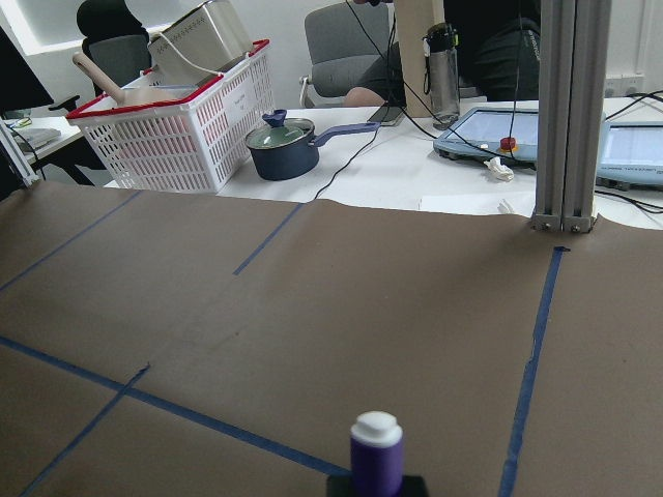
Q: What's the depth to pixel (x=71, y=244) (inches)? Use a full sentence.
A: Along the camera's viewing axis, pixel (x=71, y=244) is 34 inches out.
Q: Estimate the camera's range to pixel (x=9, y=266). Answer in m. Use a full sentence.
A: The camera is separated from pixel (x=9, y=266) by 0.85 meters.
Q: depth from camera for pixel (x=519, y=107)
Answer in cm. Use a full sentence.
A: The camera is separated from pixel (x=519, y=107) by 118 centimeters.
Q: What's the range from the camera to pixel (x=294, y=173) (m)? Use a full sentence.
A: From the lens, pixel (x=294, y=173) is about 1.13 meters away.
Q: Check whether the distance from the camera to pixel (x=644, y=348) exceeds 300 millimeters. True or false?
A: true
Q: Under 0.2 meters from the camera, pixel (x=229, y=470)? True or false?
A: false
